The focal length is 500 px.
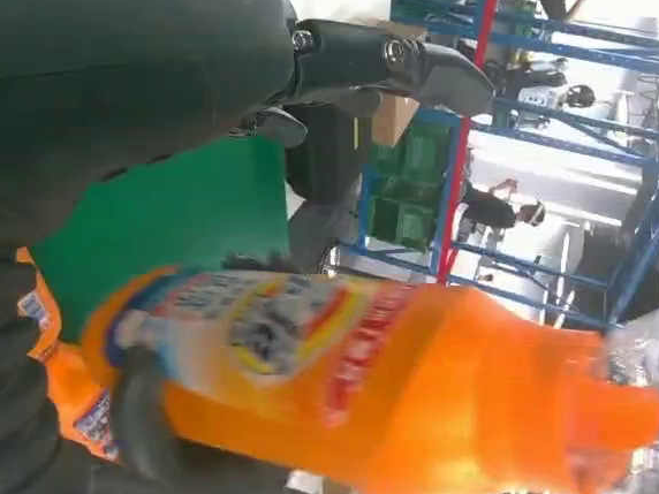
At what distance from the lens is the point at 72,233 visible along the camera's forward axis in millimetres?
545

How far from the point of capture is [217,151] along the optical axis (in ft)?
2.402

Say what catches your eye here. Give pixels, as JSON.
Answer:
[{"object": "bottle", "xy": [371, 377]}]

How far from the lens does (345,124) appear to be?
0.902m

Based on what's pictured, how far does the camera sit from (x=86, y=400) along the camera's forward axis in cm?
54.3
